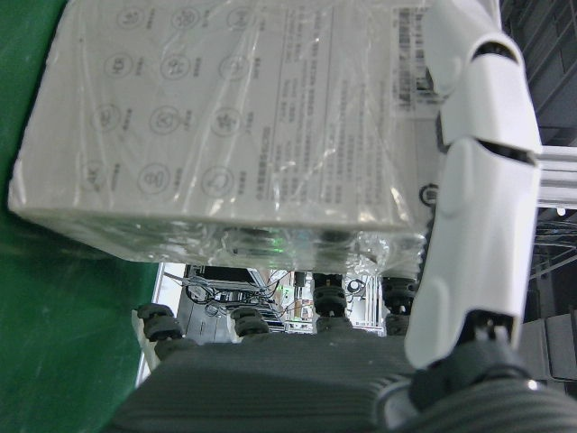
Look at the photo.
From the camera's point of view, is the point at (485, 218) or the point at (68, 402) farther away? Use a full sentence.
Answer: Of the point at (68, 402) and the point at (485, 218), the more remote from the camera is the point at (68, 402).
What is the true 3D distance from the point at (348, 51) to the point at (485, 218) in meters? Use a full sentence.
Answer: The point at (348, 51) and the point at (485, 218) sit about 0.081 m from each other.
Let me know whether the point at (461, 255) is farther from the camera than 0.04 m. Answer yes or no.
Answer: Yes.
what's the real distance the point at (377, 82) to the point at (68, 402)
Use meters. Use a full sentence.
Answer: The distance from the point at (377, 82) to the point at (68, 402) is 0.180 m.
